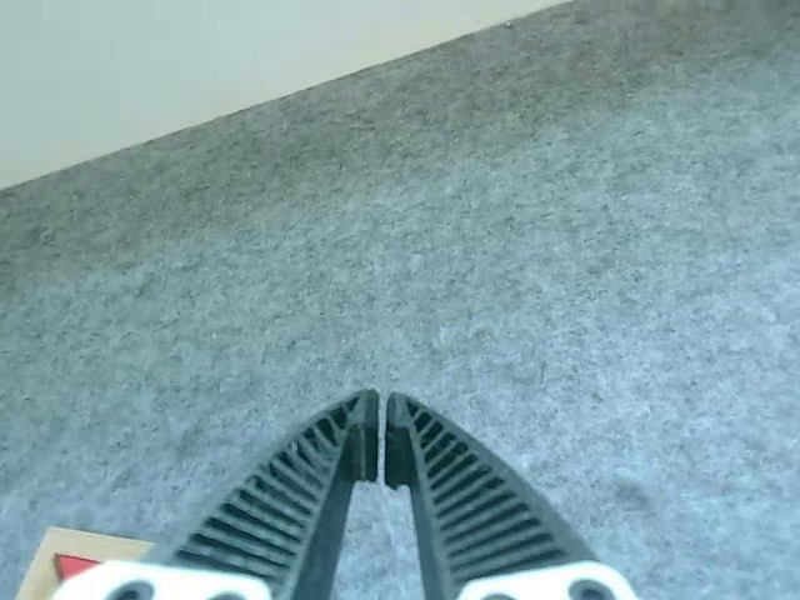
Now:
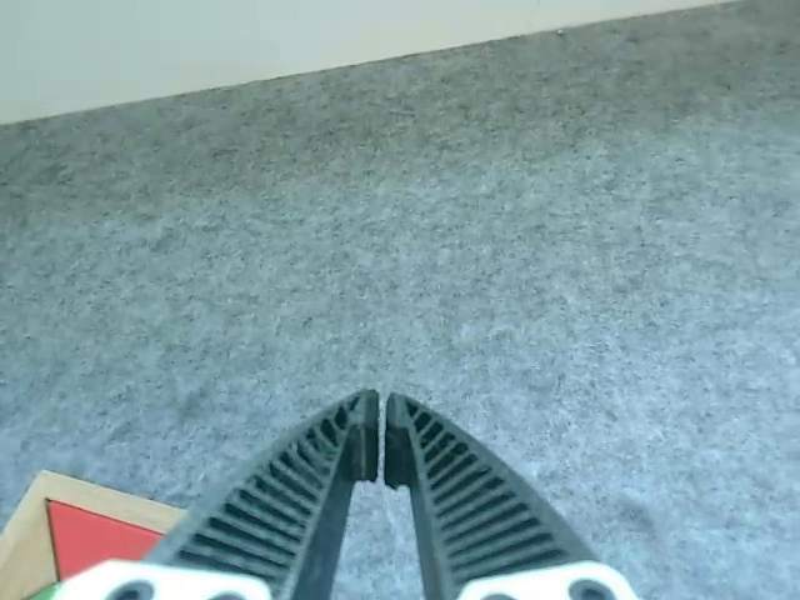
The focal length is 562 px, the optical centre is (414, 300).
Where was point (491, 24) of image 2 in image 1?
[440, 27]
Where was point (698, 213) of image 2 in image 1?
[662, 183]
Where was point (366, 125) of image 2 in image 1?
[329, 144]
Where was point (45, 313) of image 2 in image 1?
[40, 372]
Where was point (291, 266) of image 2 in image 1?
[270, 294]
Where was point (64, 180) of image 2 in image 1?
[46, 241]
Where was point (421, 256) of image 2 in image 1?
[395, 265]
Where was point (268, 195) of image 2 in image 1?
[241, 227]
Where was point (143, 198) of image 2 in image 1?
[122, 247]
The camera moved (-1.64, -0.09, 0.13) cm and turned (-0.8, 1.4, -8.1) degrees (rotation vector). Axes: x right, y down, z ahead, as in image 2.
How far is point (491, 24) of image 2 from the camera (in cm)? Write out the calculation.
Match in image 1: (440, 27)
Lens distortion: small
Without the rotation = (440, 27) rotated by (0.8, -1.4, 8.1) degrees = (465, 23)
Disparity in x = 465 - 491 = -26 px
Pixels from centre = 465 - 414 = 51 px
Depth = (focal length × move right - pixels from centre × move ahead) / disparity = (562 × (-1.64) - 51 × 0.13) / (-26) = (-921.68 - 6.63) / (-26) = -928.31 / (-26) = 35.7 cm
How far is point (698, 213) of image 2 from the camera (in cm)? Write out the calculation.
Match in image 1: (662, 183)
Lens distortion: small
Without the rotation = (662, 183) rotated by (0.8, -1.4, 8.1) degrees = (661, 211)
Disparity in x = 661 - 698 = -37 px
Pixels from centre = 661 - 414 = 247 px
Depth = (focal length × move right - pixels from centre × move ahead) / disparity = (562 × (-1.64) - 247 × 0.13) / (-37) = (-921.68 - 32.11) / (-37) = -953.79 / (-37) = 25.8 cm
